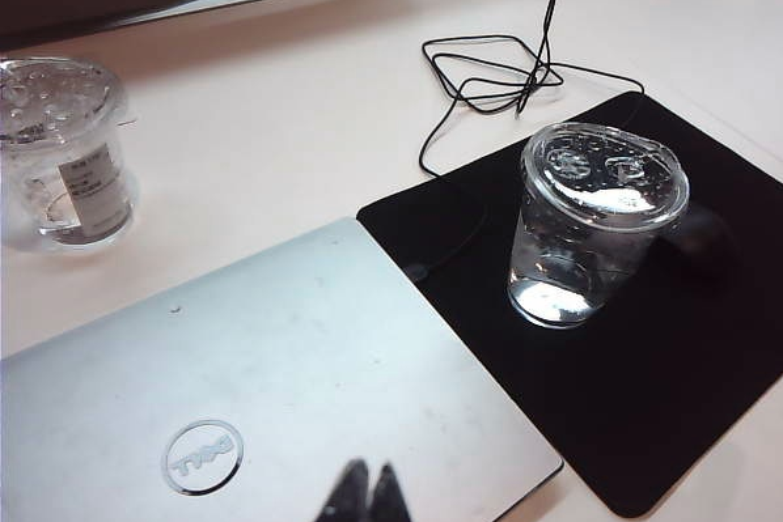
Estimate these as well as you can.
the cup near x=606, y=187 forward distance from tips along the gripper's axis: 9.7 inches
left or right from the jaws to the cup near x=606, y=187: right
lateral correction for the silver Dell laptop near x=187, y=425: 4.9 inches left
the silver Dell laptop near x=187, y=425 distance from viewpoint: 12.8 inches
